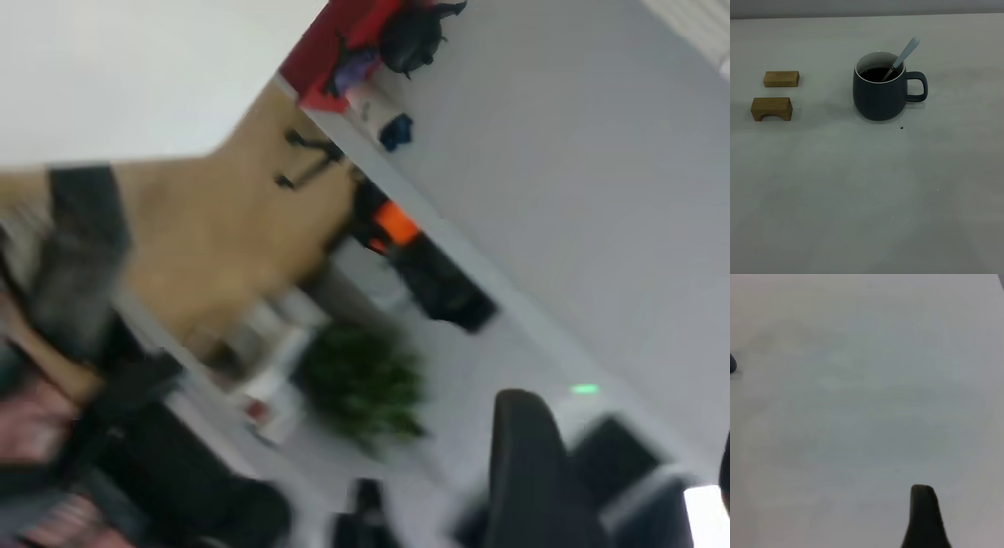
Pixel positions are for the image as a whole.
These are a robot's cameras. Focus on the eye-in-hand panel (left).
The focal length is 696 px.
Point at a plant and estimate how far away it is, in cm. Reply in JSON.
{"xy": [363, 383], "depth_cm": 438.7}
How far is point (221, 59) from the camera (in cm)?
62.1
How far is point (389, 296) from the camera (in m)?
4.313
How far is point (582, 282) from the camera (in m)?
1.435
